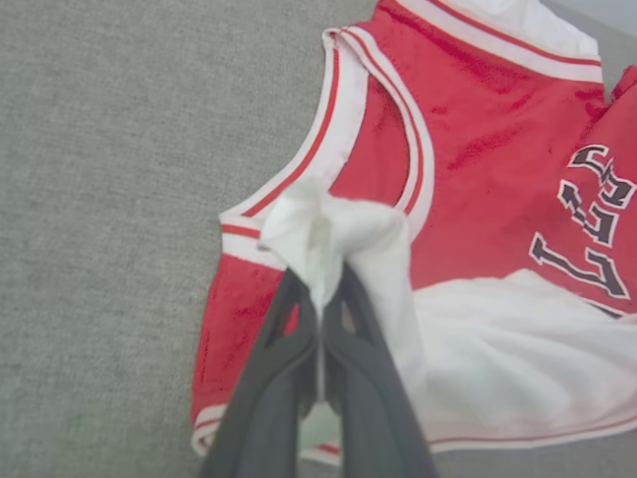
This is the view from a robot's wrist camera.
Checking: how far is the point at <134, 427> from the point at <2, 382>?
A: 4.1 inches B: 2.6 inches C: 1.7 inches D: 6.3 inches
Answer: C
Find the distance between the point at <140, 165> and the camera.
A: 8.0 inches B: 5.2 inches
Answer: A
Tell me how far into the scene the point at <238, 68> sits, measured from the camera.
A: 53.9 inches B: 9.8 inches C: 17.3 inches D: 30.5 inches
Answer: B
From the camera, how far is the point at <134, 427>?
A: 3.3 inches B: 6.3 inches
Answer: B
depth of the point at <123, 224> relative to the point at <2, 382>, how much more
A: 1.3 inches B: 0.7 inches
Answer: A
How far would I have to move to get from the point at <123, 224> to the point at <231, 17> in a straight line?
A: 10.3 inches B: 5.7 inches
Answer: B
